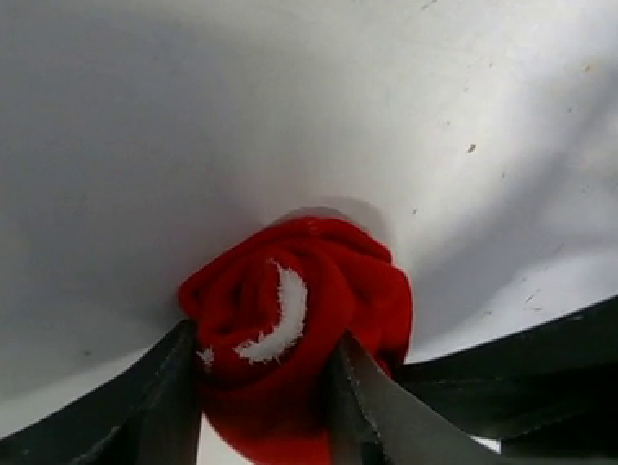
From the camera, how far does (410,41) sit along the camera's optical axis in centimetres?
13.5

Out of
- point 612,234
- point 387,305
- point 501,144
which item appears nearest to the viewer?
point 387,305

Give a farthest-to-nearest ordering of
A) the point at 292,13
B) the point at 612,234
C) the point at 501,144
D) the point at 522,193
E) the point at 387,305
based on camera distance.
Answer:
1. the point at 612,234
2. the point at 522,193
3. the point at 501,144
4. the point at 387,305
5. the point at 292,13

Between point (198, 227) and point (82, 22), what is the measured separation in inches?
2.00

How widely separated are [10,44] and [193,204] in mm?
48

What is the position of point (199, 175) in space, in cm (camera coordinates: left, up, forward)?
(2.1, 1.1, 12.5)

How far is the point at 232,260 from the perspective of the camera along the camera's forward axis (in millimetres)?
142

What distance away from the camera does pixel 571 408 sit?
0.588ft

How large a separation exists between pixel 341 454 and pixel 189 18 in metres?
0.075

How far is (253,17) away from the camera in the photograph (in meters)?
0.110

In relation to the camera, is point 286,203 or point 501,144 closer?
point 286,203

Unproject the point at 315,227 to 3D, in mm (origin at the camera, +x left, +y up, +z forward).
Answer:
(-1, 1, 148)

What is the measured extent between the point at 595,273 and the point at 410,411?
0.245 meters

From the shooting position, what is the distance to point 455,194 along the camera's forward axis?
0.185 meters

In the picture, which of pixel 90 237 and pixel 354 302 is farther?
pixel 354 302

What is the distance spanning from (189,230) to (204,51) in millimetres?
39

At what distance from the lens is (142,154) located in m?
0.114

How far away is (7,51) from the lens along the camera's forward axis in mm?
89

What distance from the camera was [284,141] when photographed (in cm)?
13.2

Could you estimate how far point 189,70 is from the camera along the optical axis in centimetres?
10.9

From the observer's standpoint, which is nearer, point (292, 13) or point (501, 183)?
point (292, 13)

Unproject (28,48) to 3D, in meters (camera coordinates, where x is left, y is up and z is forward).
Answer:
(0.040, 0.026, 0.091)

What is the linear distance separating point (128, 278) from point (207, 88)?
0.142 feet
